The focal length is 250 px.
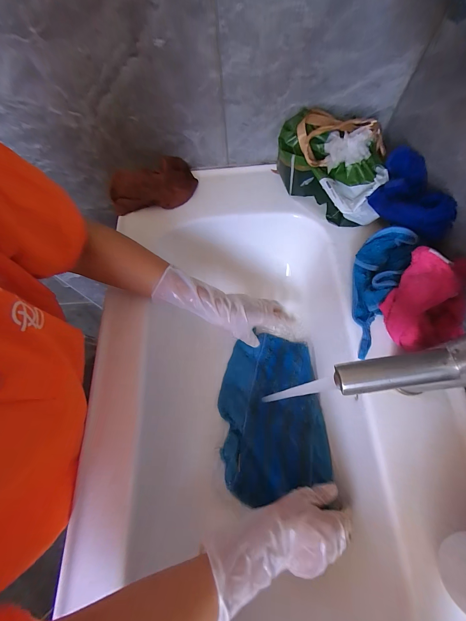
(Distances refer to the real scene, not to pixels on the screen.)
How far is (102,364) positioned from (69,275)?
0.465 meters

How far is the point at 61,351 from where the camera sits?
252 millimetres

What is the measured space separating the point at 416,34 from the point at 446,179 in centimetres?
18.6

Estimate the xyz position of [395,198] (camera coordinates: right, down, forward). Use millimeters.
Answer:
(220, -152, 338)

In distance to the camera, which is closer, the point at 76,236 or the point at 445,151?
the point at 76,236

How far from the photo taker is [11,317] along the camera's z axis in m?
0.203

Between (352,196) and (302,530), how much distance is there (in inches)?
17.57

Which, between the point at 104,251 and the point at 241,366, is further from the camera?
the point at 241,366

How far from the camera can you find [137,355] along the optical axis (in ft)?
1.600

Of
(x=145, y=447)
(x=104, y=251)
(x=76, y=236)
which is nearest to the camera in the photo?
(x=76, y=236)

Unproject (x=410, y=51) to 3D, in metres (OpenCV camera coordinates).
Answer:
(0.237, -0.345, 0.333)

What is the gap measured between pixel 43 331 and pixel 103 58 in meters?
0.368

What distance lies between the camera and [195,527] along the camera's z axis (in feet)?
1.215

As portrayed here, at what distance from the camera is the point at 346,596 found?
301 millimetres

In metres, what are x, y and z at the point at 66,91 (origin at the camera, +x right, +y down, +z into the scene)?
(-0.241, -0.318, 0.363)

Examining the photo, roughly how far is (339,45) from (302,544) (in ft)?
2.036

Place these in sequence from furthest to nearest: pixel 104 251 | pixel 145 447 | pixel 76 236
pixel 145 447 → pixel 104 251 → pixel 76 236

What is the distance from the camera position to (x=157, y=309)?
0.475 m

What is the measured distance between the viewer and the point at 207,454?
0.447 meters

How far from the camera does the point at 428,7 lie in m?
0.294

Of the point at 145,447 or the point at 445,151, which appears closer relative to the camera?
the point at 445,151

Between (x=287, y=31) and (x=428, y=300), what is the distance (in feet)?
1.229

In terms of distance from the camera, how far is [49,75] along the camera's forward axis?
0.345 metres
